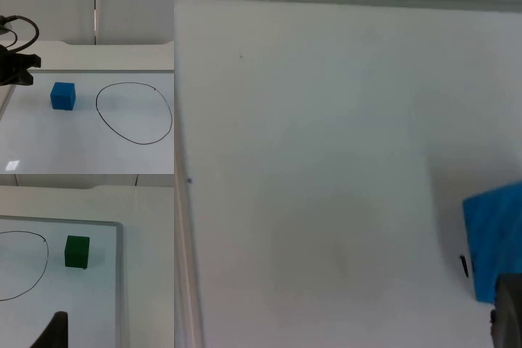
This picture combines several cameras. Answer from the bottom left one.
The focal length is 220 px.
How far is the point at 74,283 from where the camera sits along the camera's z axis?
17.99 inches

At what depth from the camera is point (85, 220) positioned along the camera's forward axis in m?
0.600

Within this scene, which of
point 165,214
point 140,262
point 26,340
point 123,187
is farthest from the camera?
point 123,187

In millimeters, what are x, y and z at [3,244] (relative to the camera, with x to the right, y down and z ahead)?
(-202, -41, 533)

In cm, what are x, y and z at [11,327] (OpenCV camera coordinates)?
(-13.4, 11.9, 38.9)

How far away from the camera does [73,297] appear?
43.2 centimetres

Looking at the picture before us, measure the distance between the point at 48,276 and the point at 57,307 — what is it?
3.15 inches

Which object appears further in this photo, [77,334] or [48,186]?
[48,186]

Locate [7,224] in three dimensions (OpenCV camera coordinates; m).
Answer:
(-0.212, -0.098, 0.584)

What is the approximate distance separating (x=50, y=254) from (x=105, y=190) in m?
0.320

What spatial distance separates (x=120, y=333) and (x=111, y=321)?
0.086 ft

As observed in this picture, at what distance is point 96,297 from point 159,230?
26.8 centimetres

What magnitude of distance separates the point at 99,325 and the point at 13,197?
1.588ft

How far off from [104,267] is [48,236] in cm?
17.1

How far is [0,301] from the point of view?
1.393ft

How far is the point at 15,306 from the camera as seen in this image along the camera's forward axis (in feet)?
1.368

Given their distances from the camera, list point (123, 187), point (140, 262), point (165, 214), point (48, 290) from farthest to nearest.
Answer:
1. point (123, 187)
2. point (165, 214)
3. point (140, 262)
4. point (48, 290)

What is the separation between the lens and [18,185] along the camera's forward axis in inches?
30.08

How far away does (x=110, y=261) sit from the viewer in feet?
1.642

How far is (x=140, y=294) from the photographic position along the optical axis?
1.467ft

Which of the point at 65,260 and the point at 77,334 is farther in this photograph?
the point at 65,260

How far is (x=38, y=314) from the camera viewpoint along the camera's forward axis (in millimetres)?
407
